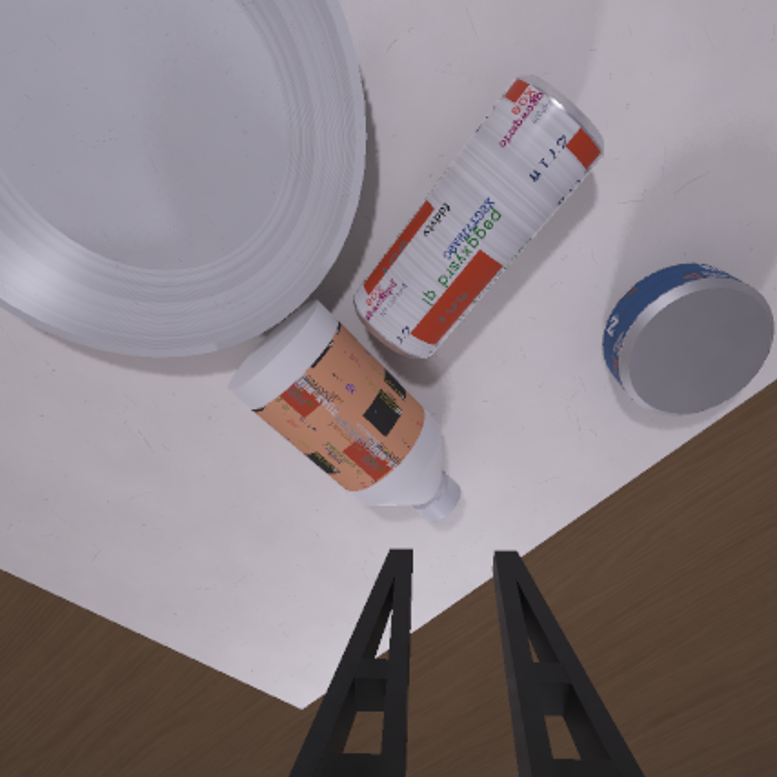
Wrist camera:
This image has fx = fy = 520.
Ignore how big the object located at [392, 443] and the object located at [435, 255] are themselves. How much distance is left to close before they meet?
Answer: 1.2 cm
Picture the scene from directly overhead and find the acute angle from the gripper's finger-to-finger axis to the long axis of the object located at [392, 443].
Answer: 51°
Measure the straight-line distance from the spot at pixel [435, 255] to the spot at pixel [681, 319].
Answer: 13.9 cm
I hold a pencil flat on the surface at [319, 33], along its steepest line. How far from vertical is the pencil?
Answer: 51°
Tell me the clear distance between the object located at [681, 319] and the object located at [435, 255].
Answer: 7.4 cm
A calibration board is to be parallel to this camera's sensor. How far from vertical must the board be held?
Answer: 60°
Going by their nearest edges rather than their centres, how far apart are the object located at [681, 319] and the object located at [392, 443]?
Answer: 10.7 cm
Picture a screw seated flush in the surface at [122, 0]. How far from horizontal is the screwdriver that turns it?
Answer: 90°
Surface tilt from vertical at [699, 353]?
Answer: 90°
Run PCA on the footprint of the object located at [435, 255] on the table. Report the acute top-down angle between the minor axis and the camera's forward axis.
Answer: 54°
